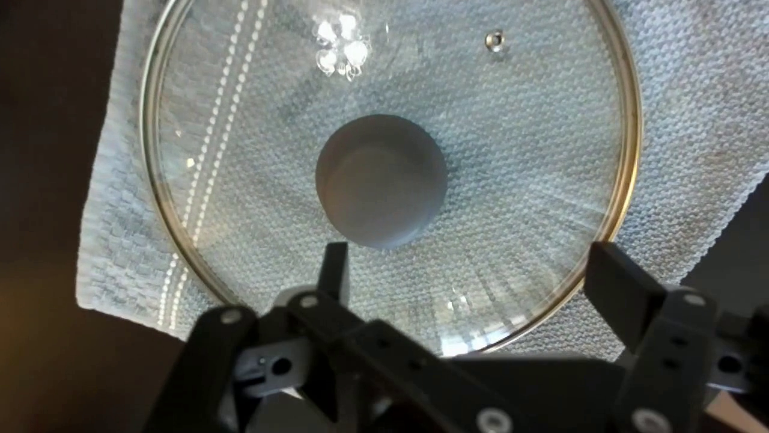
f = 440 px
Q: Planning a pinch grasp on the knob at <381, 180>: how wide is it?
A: 2.6 inches.
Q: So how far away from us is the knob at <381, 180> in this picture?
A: 8.2 inches.
